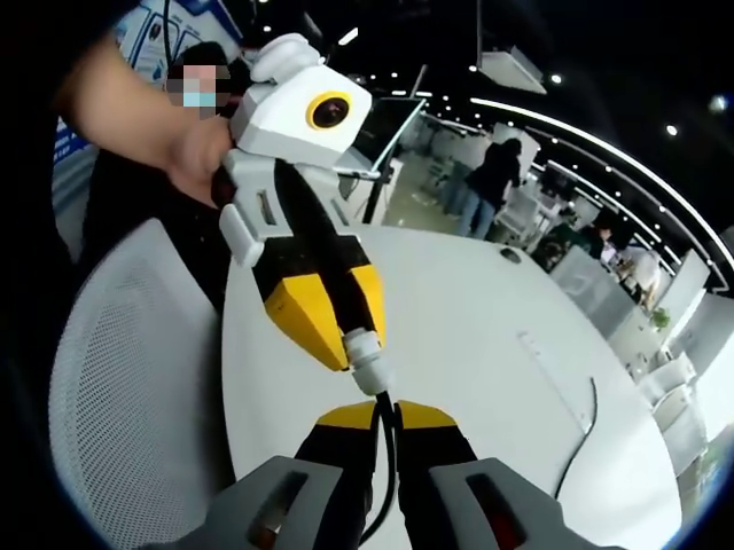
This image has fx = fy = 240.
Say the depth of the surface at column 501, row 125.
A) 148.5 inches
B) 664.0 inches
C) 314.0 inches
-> A) 148.5 inches
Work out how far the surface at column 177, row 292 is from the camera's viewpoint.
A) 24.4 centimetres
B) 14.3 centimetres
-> A) 24.4 centimetres
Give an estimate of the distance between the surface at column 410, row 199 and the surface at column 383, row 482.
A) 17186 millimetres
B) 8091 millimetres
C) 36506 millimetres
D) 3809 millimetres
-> D) 3809 millimetres
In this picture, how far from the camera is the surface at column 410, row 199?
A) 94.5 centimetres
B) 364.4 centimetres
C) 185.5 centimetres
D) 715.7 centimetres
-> B) 364.4 centimetres
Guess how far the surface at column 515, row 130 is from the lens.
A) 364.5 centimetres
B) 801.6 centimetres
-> A) 364.5 centimetres
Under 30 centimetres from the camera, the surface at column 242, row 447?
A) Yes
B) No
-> A) Yes
